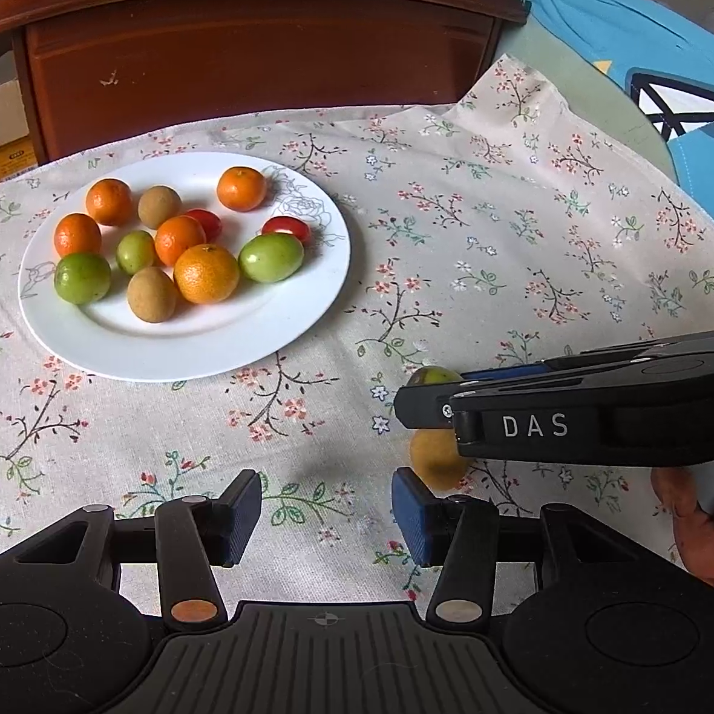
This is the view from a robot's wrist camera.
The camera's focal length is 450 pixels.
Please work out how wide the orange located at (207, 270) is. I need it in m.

0.035 m

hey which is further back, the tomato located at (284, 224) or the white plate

The tomato

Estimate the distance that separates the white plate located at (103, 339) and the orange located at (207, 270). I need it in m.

0.065 m

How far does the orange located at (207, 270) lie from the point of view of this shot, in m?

0.222 m

